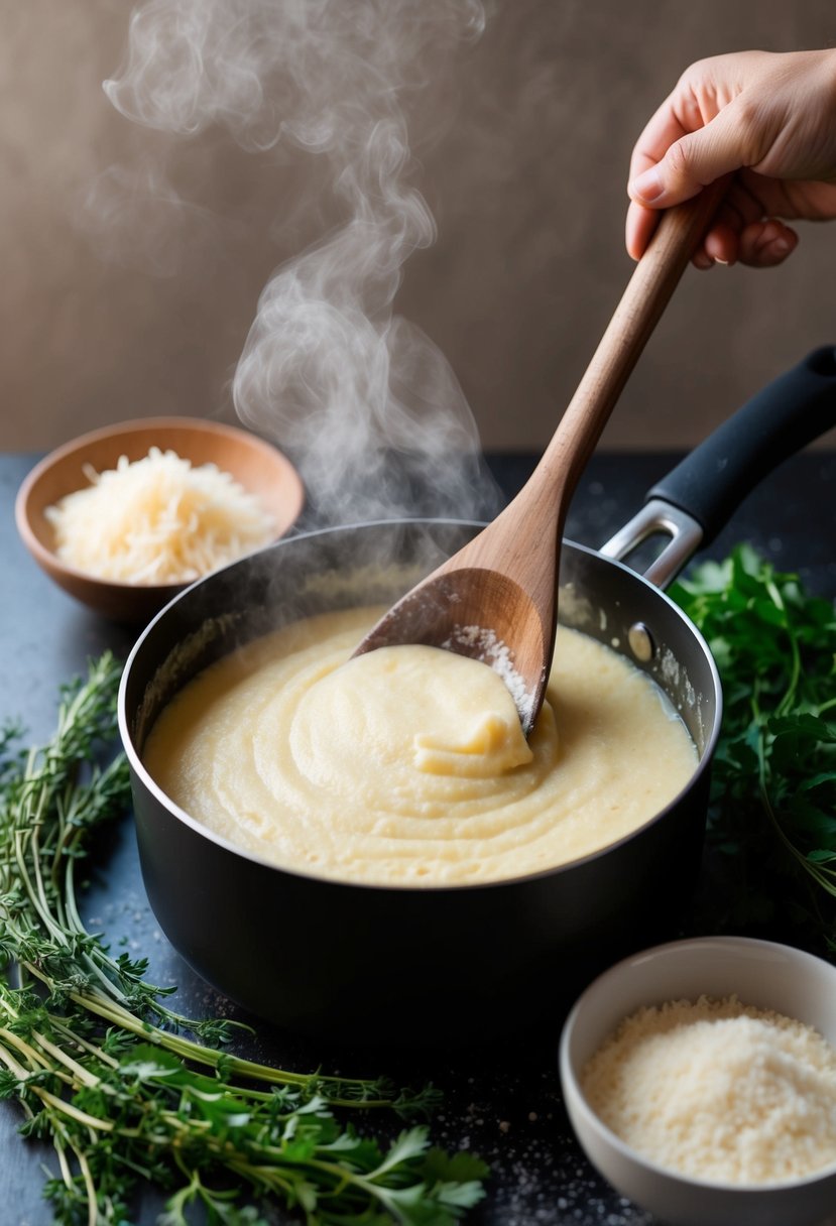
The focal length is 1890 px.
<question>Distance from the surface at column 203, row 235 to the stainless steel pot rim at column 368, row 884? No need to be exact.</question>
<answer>My estimate is 564 mm.</answer>
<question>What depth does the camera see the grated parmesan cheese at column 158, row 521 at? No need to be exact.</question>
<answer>The depth is 820 mm.</answer>
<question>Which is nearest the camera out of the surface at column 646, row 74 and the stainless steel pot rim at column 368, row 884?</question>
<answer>Pretty sure it's the stainless steel pot rim at column 368, row 884.</answer>
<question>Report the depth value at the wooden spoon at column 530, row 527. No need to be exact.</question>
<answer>The depth is 683 mm.</answer>
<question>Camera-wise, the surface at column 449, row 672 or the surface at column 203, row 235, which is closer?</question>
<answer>The surface at column 449, row 672.</answer>
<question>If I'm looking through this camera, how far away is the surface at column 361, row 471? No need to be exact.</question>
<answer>Somewhere near 924 mm.</answer>
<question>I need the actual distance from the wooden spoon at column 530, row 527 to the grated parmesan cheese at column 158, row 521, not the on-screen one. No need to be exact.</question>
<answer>Somewhere around 206 mm.</answer>
